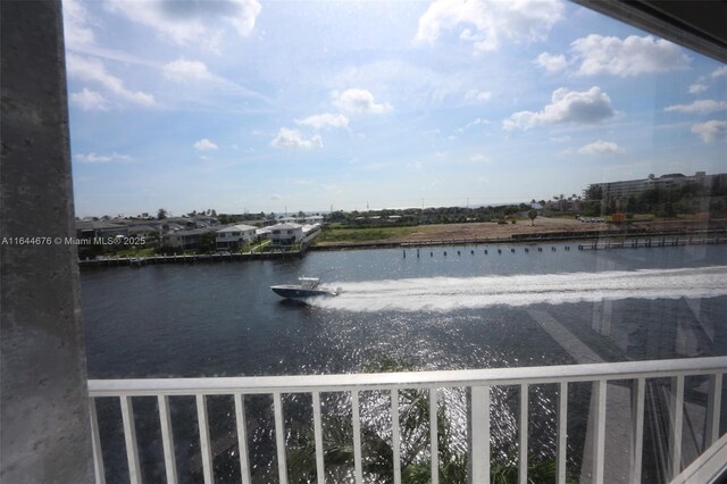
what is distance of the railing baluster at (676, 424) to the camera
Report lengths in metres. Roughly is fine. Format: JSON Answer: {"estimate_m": 3.0}
